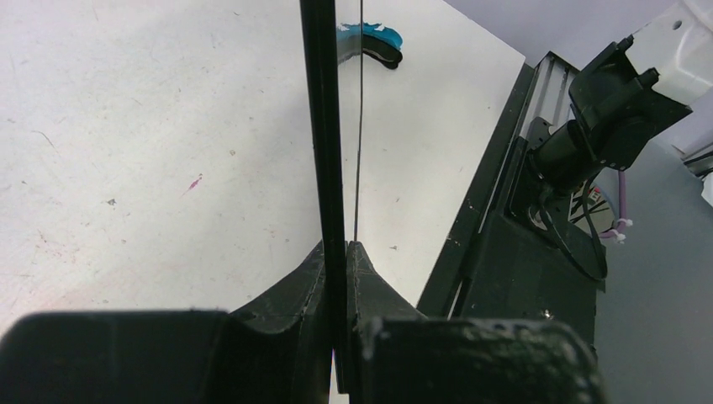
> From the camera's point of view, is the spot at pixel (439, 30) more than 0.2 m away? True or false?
True.
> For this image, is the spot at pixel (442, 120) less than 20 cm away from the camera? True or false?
False.
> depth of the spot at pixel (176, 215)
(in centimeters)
25.8
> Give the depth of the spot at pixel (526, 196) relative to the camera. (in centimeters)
39.5
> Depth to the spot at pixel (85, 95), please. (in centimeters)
28.1
